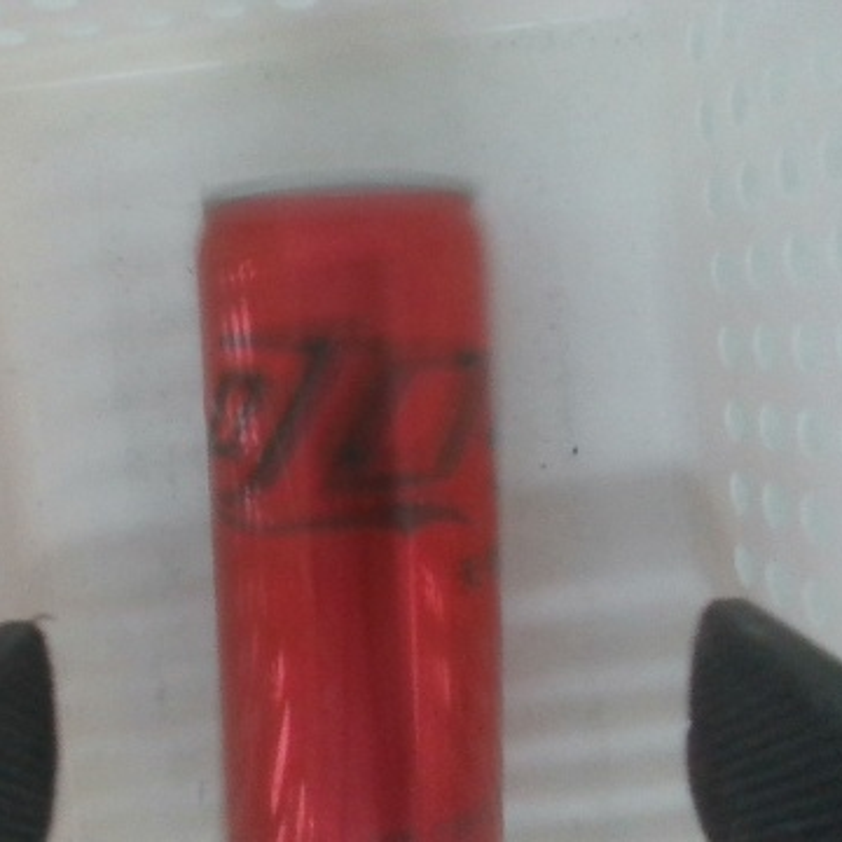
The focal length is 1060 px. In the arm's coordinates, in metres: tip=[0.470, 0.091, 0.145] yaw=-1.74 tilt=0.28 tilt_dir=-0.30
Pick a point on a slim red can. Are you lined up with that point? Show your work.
Slim red can: pixel (344, 515)
Spot straight below the gripper: (346, 570)
Offset right in the image ≈ 0.000 m
Offset up in the image ≈ 0.009 m
Image right, in the arm's axes = (cos(yaw), sin(yaw)) = (cos(-1.74), sin(-1.74)) = (-0.168, -0.986)
Image up, in the arm's axes = (-sin(yaw), cos(yaw)) = (0.986, -0.168)
Move = offset right × image right + offset up × image up = 0.000 × (-0.168, -0.986) + 0.009 × (0.986, -0.168) = (0.009, -0.002) m
Target = tip + move = (0.470, 0.091) + (0.009, -0.002) = (0.479, 0.089) m
Distance to move = √(0.009² + (-0.002)²) = 0.009 m
Lined up (within 0.02 m)? 0.009 < 0.02, so yes
